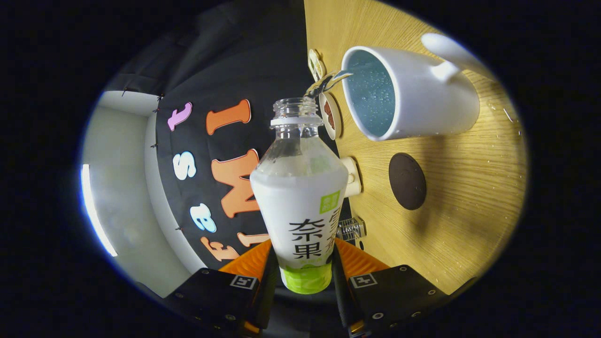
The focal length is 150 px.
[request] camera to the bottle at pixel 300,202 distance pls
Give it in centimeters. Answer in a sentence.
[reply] In camera coordinates, the bottle at pixel 300,202 has a depth of 7.5 cm.
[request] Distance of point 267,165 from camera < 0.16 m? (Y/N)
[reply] Y.
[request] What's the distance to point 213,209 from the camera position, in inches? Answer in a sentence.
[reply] The camera is separated from point 213,209 by 29.5 in.
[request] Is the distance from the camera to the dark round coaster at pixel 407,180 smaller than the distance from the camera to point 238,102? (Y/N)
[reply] Y.
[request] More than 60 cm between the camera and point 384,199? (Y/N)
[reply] N.
